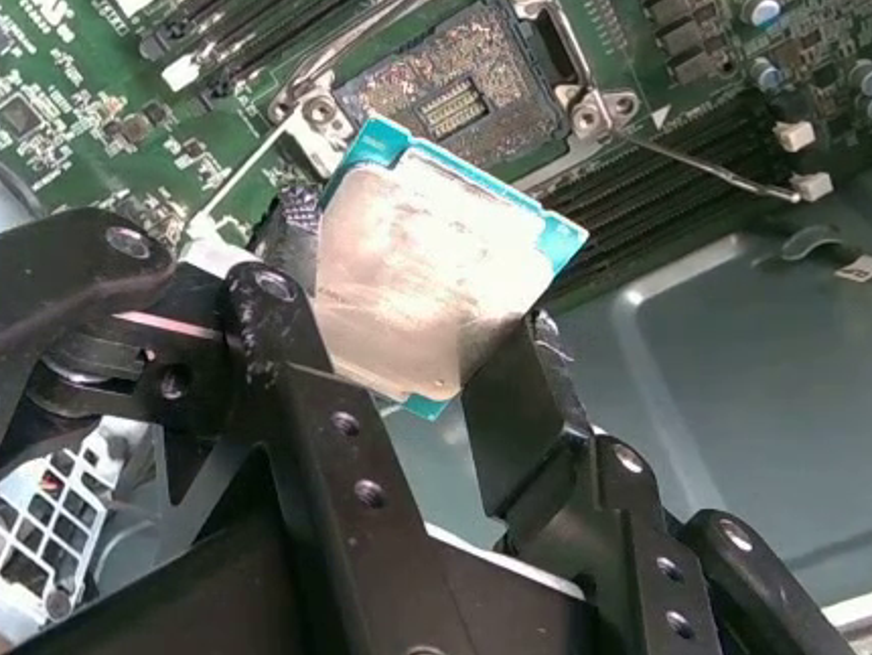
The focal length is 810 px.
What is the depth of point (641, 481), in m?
0.12
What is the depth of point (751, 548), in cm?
10.9
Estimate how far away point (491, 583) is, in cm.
8.6
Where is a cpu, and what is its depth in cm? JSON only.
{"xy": [424, 290], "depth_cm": 14.4}
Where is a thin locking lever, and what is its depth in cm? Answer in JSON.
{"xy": [708, 165], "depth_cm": 26.4}
